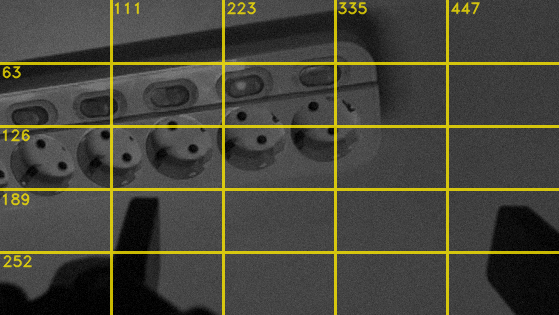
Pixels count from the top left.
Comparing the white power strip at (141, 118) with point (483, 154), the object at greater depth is point (483, 154).
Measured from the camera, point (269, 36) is 36.3 centimeters away.
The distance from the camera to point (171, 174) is 36.5 centimeters.
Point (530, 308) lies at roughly 15.0 centimeters from the camera.
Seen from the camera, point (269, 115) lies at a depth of 35.6 centimeters.
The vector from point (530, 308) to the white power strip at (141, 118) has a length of 24.5 centimeters.
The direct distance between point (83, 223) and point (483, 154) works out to 26.4 centimeters.
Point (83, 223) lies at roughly 41.3 centimeters from the camera.
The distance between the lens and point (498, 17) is 36.4 centimeters.
